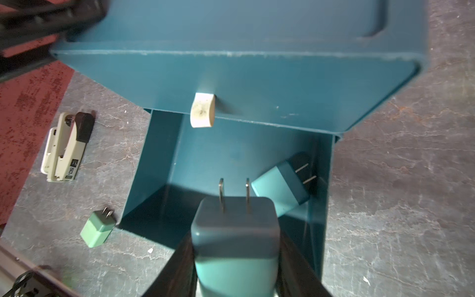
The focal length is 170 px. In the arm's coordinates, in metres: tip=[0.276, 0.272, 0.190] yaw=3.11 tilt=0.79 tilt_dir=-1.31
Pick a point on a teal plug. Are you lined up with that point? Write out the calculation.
Teal plug: pixel (235, 223)
Spot straight below the gripper: (235, 240)
Gap right in the image ≈ 0.007 m
Gap up in the image ≈ 0.011 m
Image right, in the arm's axes = (cos(yaw), sin(yaw)) = (cos(3.11), sin(3.11)) = (-1.000, 0.032)
Image up, in the arm's axes = (-sin(yaw), cos(yaw)) = (-0.032, -1.000)
Move = gap right × image right + gap up × image up = 0.007 × (-1.000, 0.032) + 0.011 × (-0.032, -1.000) = (-0.007, -0.011) m
Goal = tip + move = (0.276, 0.272) + (-0.007, -0.011) = (0.269, 0.261) m
Distance to move = √((-0.007)² + (-0.011)²) = 0.013 m
Lined up (within 0.02 m)? 0.013 < 0.02, so yes
